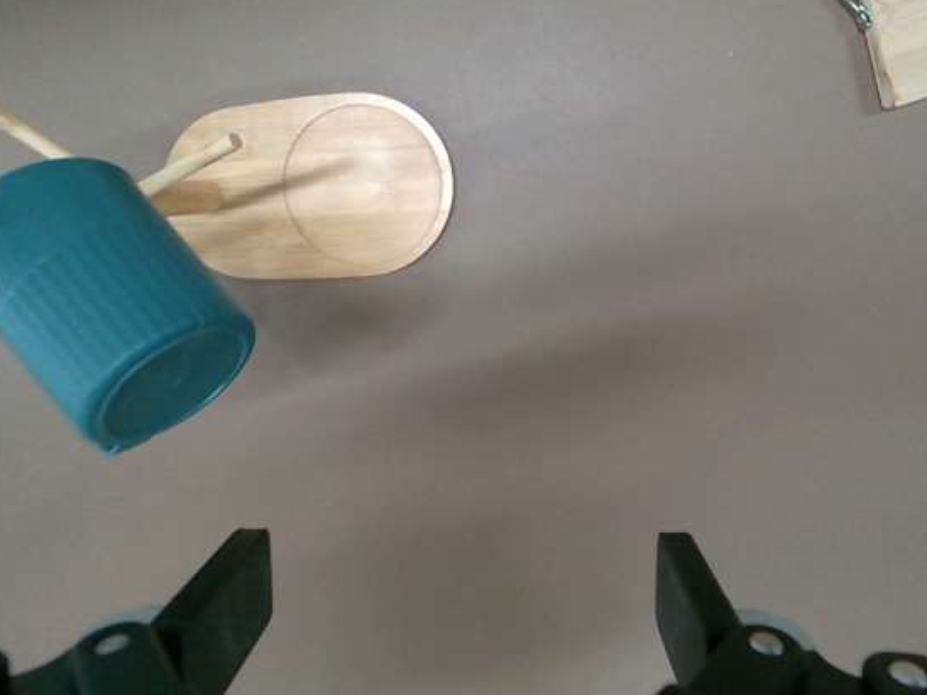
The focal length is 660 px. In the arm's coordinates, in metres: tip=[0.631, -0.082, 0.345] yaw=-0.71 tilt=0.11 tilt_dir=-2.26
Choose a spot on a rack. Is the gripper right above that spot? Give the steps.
Rack: pixel (317, 188)
Going straight down, the gripper lands at: (493, 285)
Error right in the image ≈ -0.130 m
Error up in the image ≈ 0.077 m
Image right, in the arm's axes = (cos(yaw), sin(yaw)) = (cos(-0.71), sin(-0.71)) = (0.758, -0.652)
Image up, in the arm's axes = (-sin(yaw), cos(yaw)) = (0.652, 0.758)
Move = error right × image right + error up × image up = -0.130 × (0.758, -0.652) + 0.077 × (0.652, 0.758) = (-0.048, 0.143) m
New position = tip + move = (0.631, -0.082) + (-0.048, 0.143) = (0.583, 0.061) m
Length of the move = √((-0.048)² + 0.143²) = 0.151 m
Lined up (within 0.02 m)? 0.151 ≥ 0.02, so no
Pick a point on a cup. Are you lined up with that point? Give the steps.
Cup: pixel (100, 306)
Going straight down, the gripper lands at: (493, 285)
Error right in the image ≈ -0.139 m
Error up in the image ≈ 0.044 m (measured parallel to the ground, though from here the point appears below the landing spot)
Image right, in the arm's axes = (cos(yaw), sin(yaw)) = (cos(-0.71), sin(-0.71)) = (0.758, -0.652)
Image up, in the arm's axes = (-sin(yaw), cos(yaw)) = (0.652, 0.758)
Move = error right × image right + error up × image up = -0.139 × (0.758, -0.652) + 0.044 × (0.652, 0.758) = (-0.077, 0.124) m
New position = tip + move = (0.631, -0.082) + (-0.077, 0.124) = (0.554, 0.042) m
Length of the move = √((-0.077)² + 0.124²) = 0.146 m
Lined up (within 0.02 m)? 0.146 ≥ 0.02, so no
